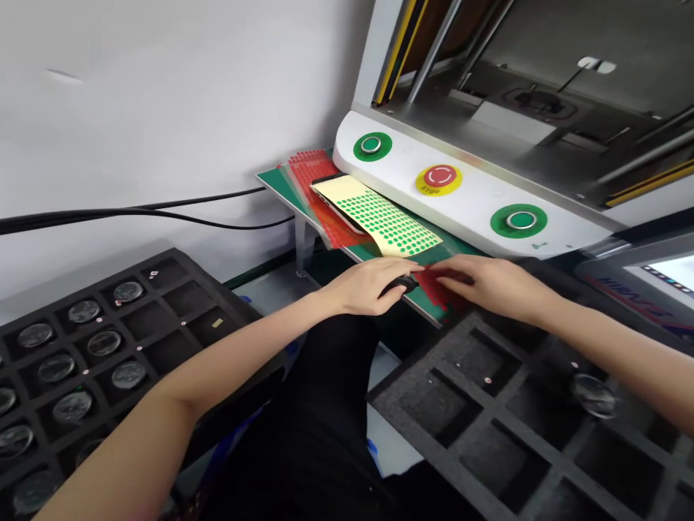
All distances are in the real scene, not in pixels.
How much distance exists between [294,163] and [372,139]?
0.144m

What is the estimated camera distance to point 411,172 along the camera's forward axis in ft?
1.222

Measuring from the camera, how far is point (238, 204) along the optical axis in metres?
0.512

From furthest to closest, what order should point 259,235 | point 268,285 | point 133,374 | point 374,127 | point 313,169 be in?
point 268,285
point 259,235
point 313,169
point 374,127
point 133,374

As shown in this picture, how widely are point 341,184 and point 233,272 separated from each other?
47.3cm

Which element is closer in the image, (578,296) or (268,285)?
(578,296)

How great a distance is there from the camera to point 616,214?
319 millimetres

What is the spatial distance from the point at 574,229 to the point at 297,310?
365mm

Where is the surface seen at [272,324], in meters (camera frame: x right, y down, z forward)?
(-0.091, 0.103, 0.281)

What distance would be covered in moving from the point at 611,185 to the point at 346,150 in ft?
1.142

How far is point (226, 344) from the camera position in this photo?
0.248 metres

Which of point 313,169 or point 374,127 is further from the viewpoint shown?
point 313,169

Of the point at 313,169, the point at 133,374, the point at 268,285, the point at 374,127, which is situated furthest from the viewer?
the point at 268,285

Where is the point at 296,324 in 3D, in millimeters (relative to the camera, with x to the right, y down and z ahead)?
(-62, 102, 282)

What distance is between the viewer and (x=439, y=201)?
1.213ft

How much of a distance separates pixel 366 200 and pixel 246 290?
74.6 centimetres

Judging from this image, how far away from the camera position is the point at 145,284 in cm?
34.9

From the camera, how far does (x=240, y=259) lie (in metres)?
0.671

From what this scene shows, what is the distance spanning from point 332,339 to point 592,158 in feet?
1.786

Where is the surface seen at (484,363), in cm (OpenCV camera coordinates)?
(14.6, 14.8, 28.9)

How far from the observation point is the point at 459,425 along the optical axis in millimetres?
255

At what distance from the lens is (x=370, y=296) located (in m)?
0.277
